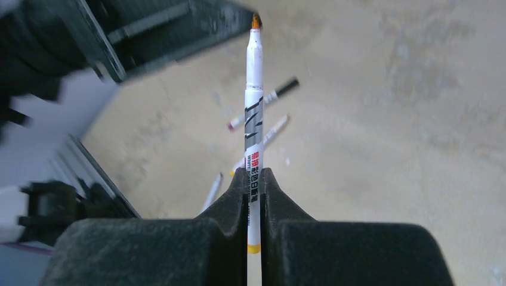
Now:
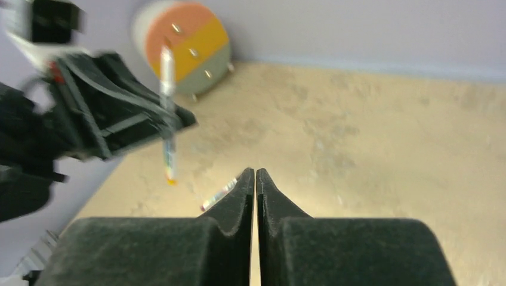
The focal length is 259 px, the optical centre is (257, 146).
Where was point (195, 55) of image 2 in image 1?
out of view
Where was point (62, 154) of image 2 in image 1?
moved
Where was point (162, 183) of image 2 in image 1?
[184, 91]
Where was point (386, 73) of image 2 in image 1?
out of view
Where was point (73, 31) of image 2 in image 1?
moved
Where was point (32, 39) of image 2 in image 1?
moved
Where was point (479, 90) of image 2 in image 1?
out of view
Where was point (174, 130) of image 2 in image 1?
moved
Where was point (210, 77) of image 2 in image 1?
out of view
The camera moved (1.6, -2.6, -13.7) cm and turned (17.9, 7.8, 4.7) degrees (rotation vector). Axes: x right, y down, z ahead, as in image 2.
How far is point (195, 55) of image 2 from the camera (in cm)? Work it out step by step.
Match in image 1: out of view, so can't triangulate
Depth by eye ≈ 70.5 cm
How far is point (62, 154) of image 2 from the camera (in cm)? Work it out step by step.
Match in image 1: it moved, so can't triangulate
Depth by eye ≈ 27.4 cm
